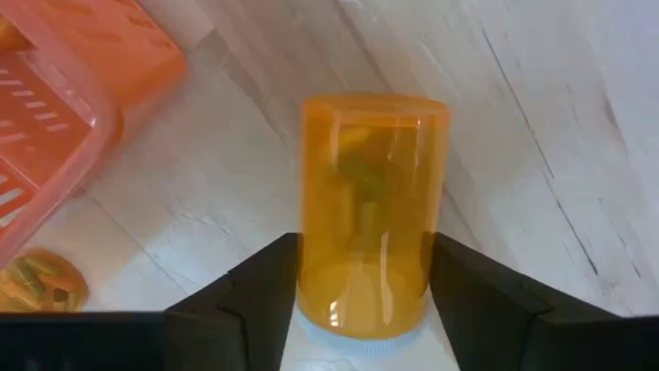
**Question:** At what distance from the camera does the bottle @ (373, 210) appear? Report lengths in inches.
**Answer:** around 3.5 inches

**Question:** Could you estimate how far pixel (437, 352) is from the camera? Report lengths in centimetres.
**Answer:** around 15.0 centimetres

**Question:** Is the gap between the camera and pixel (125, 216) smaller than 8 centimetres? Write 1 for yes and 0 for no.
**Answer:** 0

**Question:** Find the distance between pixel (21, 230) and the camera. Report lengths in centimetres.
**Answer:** around 6.8 centimetres

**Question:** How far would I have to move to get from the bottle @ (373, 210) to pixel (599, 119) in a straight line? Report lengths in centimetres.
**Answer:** around 7.7 centimetres

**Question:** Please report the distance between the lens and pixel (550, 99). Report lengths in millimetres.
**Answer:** around 100 millimetres

